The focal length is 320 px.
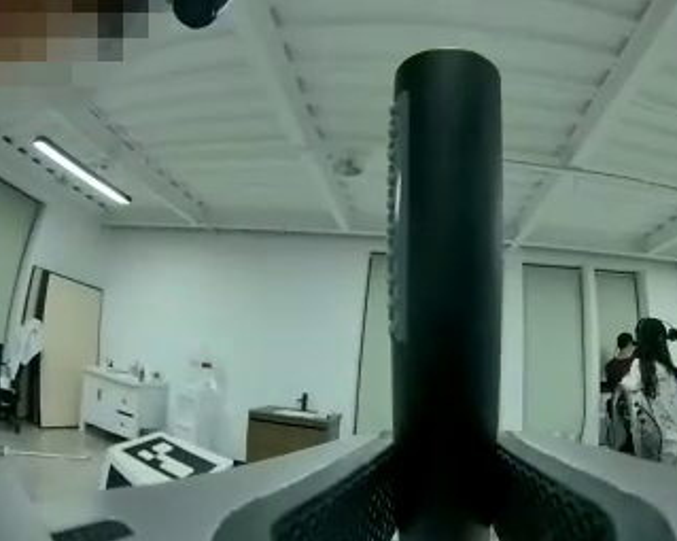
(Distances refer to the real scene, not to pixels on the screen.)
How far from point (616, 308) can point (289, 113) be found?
4.42m

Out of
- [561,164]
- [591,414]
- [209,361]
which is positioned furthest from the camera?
[209,361]

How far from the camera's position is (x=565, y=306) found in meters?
3.35

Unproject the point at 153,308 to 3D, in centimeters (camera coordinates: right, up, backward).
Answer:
(-277.1, -54.9, -477.2)

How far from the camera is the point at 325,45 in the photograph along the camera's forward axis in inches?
75.01

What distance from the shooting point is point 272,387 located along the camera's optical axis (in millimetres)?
4071

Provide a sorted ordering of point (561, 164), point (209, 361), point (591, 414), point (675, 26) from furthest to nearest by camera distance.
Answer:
point (209, 361)
point (591, 414)
point (561, 164)
point (675, 26)

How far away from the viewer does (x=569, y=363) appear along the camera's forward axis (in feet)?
10.46

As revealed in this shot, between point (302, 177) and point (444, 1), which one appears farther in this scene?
point (302, 177)

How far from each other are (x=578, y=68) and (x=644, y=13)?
0.54 m

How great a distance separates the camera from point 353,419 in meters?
3.76

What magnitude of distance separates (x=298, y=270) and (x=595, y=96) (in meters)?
3.77

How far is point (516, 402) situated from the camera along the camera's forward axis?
127.41 inches

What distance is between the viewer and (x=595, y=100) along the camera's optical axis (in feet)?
5.15

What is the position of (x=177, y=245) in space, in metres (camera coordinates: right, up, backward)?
(-2.454, 0.374, -4.918)

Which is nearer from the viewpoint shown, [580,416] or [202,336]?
[580,416]

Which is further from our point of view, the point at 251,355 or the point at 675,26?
the point at 251,355

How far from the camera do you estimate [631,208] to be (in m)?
2.46

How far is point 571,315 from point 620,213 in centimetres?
144.8

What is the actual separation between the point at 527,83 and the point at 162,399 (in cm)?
541.7

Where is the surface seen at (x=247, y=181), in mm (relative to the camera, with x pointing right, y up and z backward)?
(-1088, 1022, -3801)

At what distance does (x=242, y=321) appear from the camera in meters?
4.36

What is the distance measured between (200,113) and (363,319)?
2814 millimetres
